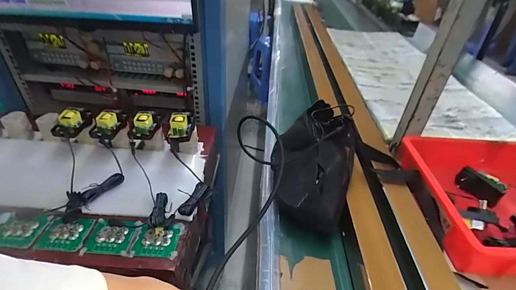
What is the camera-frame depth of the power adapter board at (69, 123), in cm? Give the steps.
Edges: (54, 136), (85, 109)
Actual size across the view ≈ 8.5 cm
Size in the image = √((85 - 54)² + (136 - 109)²) = 41 px
Focal length ≈ 280 px
Distance = focal length × actual size / size in the image = 280 × 8.5 / 41 = 58.0 cm
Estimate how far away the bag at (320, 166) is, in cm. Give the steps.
Edges: (321, 99), (309, 229)
Actual size across the view ≈ 25.6 cm
Size in the image = √((321 - 309)² + (229 - 99)²) = 131 px
Distance = focal length × actual size / size in the image = 280 × 25.6 / 131 = 54.7 cm
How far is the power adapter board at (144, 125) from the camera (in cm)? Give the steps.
Edges: (132, 125), (160, 125)
Actual size across the view ≈ 5.8 cm
Size in the image = 160 - 132 = 28 px
Distance = focal length × actual size / size in the image = 280 × 5.8 / 28 = 58.0 cm
